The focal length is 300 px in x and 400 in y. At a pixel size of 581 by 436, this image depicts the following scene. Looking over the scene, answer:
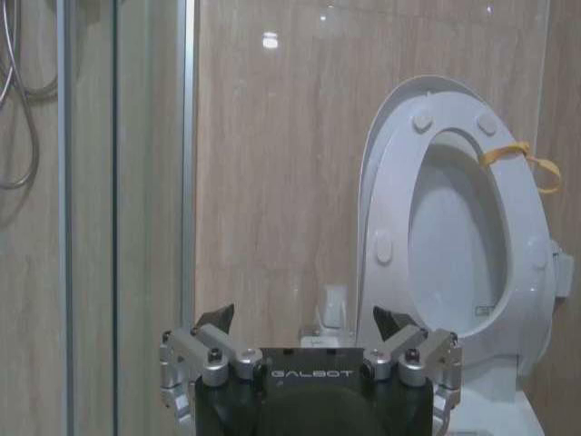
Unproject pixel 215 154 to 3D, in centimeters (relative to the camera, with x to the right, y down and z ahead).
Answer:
(-20.9, -14.2, 82.4)

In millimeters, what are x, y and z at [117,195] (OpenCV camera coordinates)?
(-263, -31, 449)

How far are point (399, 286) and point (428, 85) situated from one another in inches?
14.00

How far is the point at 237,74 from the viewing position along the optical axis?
0.833 m

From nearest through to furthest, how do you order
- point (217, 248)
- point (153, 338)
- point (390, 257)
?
point (390, 257) < point (153, 338) < point (217, 248)

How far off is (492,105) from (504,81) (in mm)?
70

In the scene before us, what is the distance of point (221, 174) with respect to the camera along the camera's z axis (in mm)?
825

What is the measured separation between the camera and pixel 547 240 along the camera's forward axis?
0.536m

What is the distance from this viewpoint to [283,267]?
0.842m

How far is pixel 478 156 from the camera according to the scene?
1.893 ft

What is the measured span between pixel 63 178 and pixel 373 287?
47.9 centimetres

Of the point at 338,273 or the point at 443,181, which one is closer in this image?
the point at 443,181

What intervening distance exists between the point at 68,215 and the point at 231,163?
484 millimetres

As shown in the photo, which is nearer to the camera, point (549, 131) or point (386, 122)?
point (386, 122)

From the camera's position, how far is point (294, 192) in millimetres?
851

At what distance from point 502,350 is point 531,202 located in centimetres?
22.0

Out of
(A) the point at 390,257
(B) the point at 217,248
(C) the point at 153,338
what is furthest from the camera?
(B) the point at 217,248

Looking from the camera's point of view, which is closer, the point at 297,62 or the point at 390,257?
the point at 390,257

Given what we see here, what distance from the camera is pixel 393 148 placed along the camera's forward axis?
0.561 metres

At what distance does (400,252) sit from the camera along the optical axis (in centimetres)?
53.4

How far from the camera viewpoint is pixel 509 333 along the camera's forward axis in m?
0.514

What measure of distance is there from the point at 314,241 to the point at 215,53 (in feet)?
1.602

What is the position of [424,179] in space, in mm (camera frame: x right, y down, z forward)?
(292, -70, 633)
